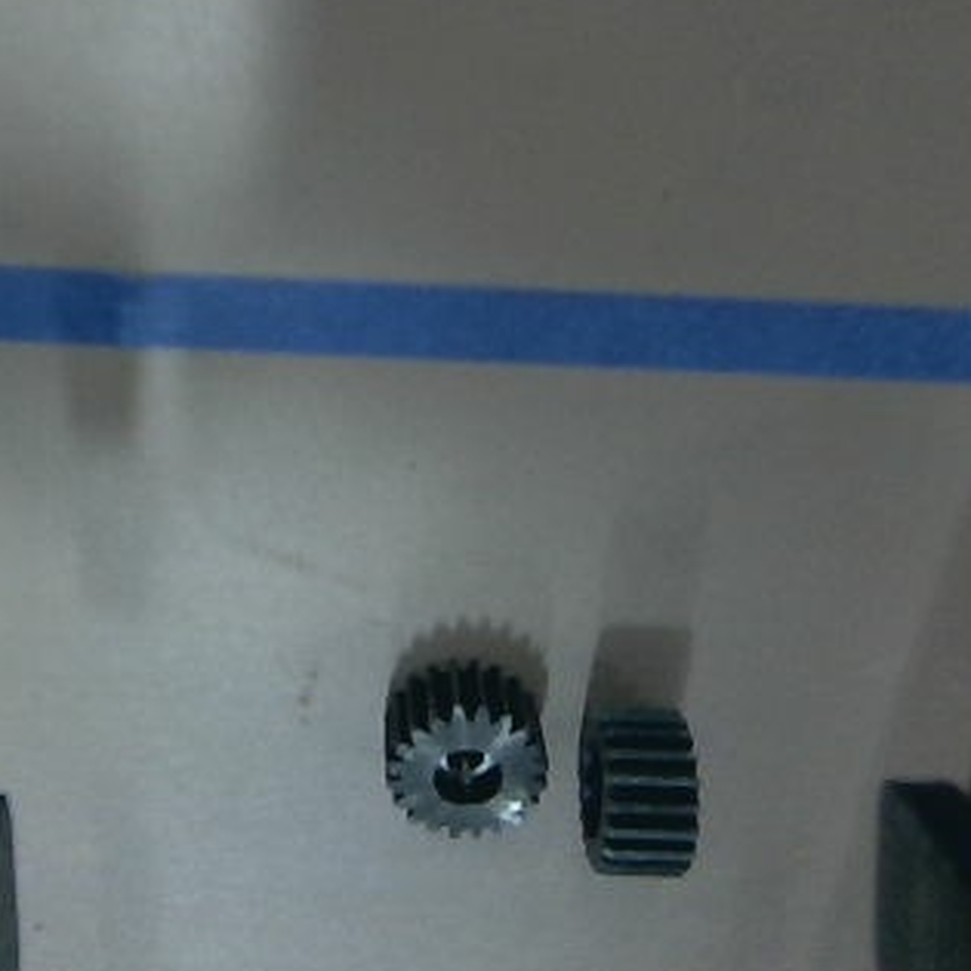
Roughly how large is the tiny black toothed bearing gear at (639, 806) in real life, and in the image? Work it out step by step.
Real span ~ 2.0 cm
Opposite edges: (639, 710), (639, 873)
Span in the image = 873 - 710 = 163 px
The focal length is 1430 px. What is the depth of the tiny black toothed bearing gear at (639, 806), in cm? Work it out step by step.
Depth = focal length * real span / span in the image = 1430 * 2.0 / 163 = 17.5 cm
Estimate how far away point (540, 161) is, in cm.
16.7
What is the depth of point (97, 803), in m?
0.20
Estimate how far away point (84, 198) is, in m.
0.17
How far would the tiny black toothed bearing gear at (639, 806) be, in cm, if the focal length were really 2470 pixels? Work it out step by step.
Depth = focal length * real span / span in the image = 2470 * 2.0 / 163 = 30.3 cm
